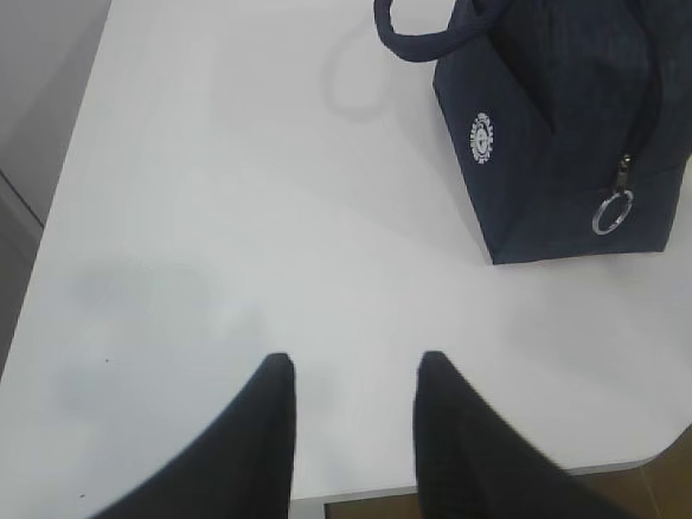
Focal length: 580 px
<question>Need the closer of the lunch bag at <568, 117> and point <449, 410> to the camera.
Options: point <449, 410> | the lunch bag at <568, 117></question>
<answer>point <449, 410></answer>
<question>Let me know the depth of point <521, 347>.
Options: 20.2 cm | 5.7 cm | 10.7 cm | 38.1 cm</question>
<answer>38.1 cm</answer>
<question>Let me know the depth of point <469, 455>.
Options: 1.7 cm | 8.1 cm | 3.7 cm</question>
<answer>8.1 cm</answer>
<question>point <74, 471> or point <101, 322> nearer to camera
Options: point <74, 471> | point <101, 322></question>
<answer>point <74, 471></answer>
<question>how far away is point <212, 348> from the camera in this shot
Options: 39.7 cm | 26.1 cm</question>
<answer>39.7 cm</answer>
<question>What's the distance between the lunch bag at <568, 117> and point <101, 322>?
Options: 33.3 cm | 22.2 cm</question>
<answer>33.3 cm</answer>
